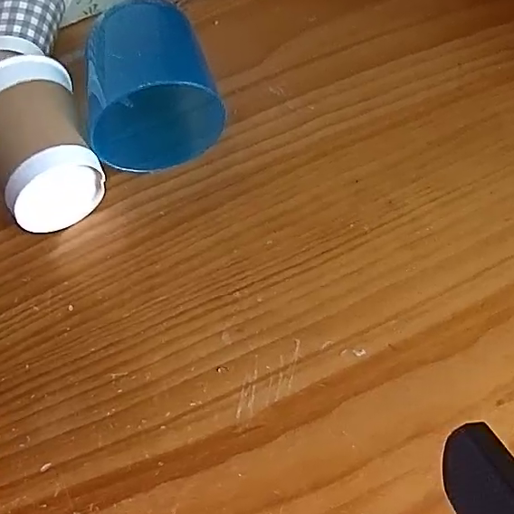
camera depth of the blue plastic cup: 326 mm.
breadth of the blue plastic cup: 65 mm.
